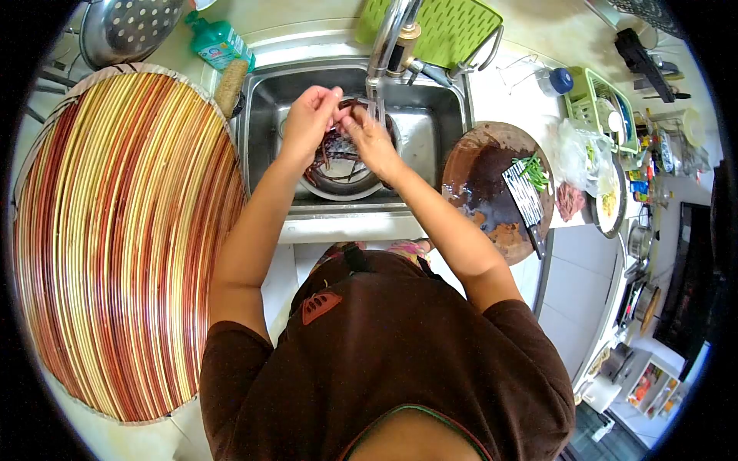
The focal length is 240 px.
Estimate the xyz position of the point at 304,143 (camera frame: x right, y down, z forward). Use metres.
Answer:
(-0.087, -0.098, 0.294)

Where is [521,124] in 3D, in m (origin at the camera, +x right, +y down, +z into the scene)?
(0.498, -0.309, 0.615)

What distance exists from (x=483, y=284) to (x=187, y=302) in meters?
0.506

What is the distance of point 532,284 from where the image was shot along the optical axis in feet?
4.770

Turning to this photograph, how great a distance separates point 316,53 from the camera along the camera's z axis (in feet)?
1.653

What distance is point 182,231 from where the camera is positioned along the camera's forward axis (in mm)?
313

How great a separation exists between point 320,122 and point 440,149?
1.822ft

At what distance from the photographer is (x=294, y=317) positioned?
309 millimetres

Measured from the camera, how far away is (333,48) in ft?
1.648

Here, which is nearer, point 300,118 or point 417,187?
point 300,118

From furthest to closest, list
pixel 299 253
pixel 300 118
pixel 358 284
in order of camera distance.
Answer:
pixel 299 253
pixel 358 284
pixel 300 118

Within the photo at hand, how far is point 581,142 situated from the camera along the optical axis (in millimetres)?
365

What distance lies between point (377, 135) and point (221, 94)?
39.9 centimetres

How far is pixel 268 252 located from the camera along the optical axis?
0.997 ft

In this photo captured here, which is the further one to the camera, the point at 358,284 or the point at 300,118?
the point at 358,284

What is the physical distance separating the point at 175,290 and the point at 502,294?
21.02 inches

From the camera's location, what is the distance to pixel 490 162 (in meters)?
0.522

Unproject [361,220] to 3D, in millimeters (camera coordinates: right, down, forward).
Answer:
(-20, 5, 567)

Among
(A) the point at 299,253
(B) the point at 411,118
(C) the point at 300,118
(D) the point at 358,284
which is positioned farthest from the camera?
(A) the point at 299,253

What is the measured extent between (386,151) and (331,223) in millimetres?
271

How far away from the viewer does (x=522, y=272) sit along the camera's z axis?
4.808 feet

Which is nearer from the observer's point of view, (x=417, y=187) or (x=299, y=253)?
(x=417, y=187)

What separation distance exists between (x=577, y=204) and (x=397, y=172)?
685mm
